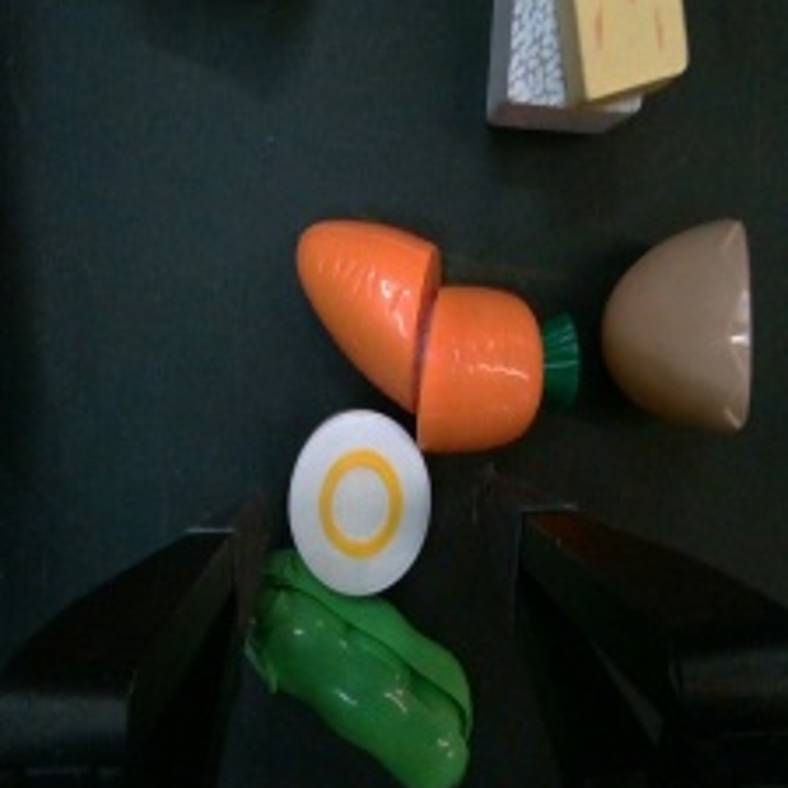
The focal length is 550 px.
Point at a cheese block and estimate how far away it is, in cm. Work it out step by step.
Pixel: (621, 26)
Endpoints: (563, 35), (685, 21)
Apparent size = √((685 − 563)² + (35 − 21)²) = 123 px
Real size ≈ 2.9 cm
Distance = focal length × real size ÷ apparent size = 550 × 2.9 ÷ 123 = 13.0 cm
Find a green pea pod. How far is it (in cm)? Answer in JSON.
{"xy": [379, 681], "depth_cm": 15.5}
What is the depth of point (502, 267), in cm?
17.0
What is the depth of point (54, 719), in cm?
7.0
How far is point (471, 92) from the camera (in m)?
0.16
